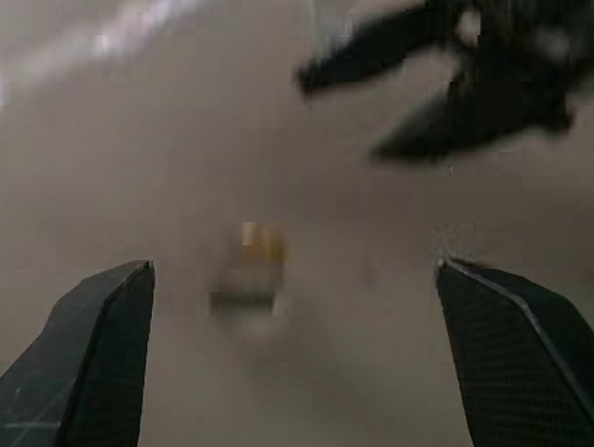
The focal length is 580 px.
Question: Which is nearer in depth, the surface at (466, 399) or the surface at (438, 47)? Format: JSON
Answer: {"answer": "surface at (466, 399)"}

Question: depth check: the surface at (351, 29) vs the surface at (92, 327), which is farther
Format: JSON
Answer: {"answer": "surface at (351, 29)"}

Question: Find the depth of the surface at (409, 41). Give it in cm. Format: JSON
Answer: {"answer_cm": 28.3}

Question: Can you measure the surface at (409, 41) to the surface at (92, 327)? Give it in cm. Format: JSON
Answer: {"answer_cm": 24.9}

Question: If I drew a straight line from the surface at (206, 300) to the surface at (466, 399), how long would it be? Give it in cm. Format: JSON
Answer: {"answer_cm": 18.1}

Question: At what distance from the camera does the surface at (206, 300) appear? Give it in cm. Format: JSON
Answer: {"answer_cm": 26.3}

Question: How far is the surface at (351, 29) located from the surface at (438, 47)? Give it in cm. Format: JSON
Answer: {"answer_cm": 4.2}

